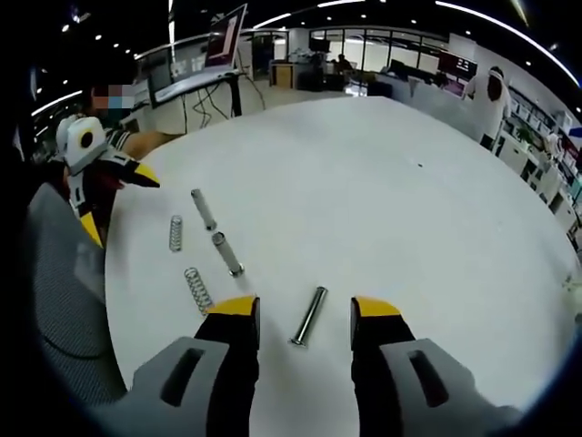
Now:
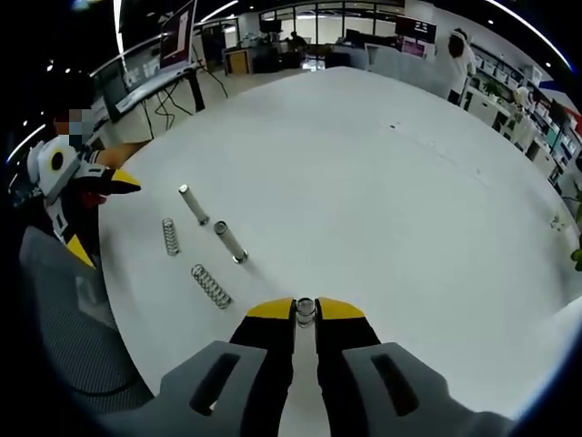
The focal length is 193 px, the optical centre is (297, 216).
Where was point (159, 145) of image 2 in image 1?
[186, 143]
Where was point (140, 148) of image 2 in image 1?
[168, 141]
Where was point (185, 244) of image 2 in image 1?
[187, 244]
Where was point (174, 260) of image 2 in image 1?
[173, 257]
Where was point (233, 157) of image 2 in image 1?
[254, 170]
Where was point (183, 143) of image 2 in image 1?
[210, 145]
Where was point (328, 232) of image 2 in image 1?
[330, 265]
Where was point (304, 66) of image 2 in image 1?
[347, 90]
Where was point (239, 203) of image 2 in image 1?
[248, 217]
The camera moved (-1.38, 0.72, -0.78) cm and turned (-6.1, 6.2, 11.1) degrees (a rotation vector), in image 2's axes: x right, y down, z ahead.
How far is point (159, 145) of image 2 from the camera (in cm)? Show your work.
Match in image 1: (186, 143)
Lens distortion: too large to triangulate
Depth by eye ≈ 38.1 cm
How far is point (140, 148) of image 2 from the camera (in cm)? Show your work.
Match in image 1: (168, 141)
Lens distortion: too large to triangulate
Depth by eye ≈ 39.5 cm
